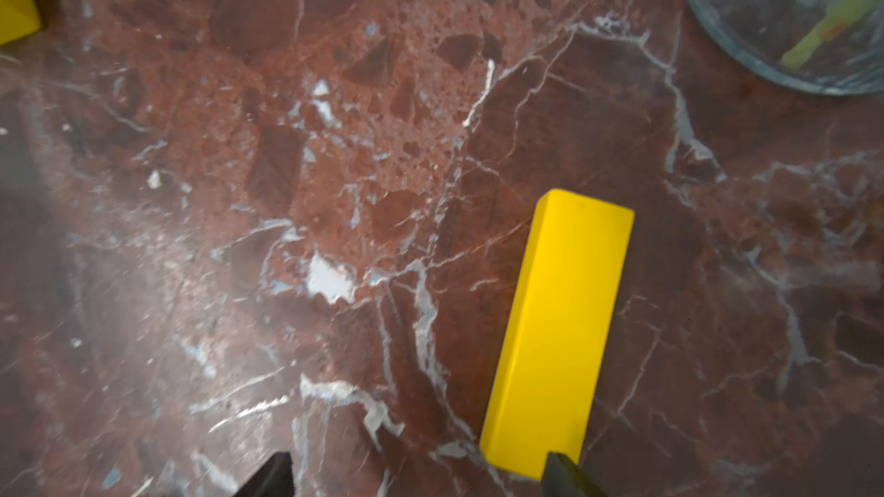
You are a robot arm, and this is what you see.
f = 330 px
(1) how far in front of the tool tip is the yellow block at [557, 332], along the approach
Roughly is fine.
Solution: 3 cm
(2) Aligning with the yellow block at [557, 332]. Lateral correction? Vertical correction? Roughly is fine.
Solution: 5 cm right; 2 cm up
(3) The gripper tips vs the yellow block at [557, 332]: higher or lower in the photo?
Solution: lower
